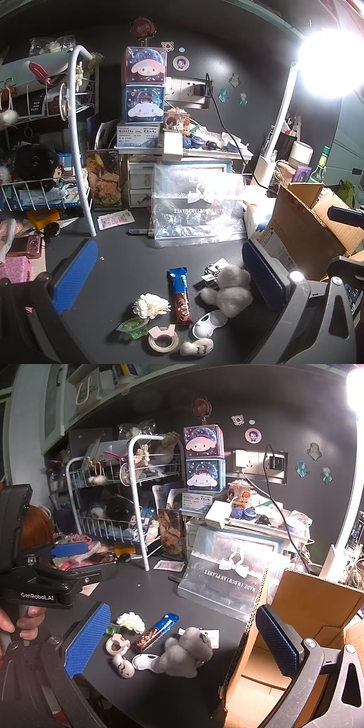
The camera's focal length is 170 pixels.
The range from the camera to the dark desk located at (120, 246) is 31.3 centimetres.
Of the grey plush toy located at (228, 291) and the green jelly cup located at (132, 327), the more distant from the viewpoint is the grey plush toy.
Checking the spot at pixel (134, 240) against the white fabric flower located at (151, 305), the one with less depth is the white fabric flower located at (151, 305).
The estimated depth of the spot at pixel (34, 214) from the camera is 28.3 centimetres.
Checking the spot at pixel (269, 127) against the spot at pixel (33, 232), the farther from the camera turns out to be the spot at pixel (269, 127).
